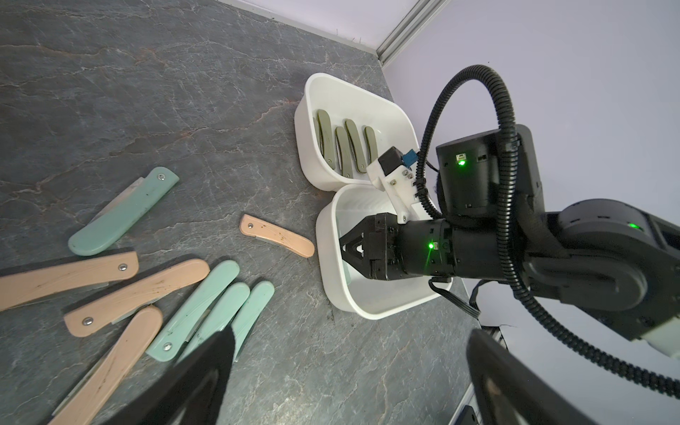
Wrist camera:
Work out where to send the fingers, relative to themselves, to reach the black ribbed hose at x=504, y=229. A rough figure will do.
right 4 inches, then up 0 inches, then forward 3 inches
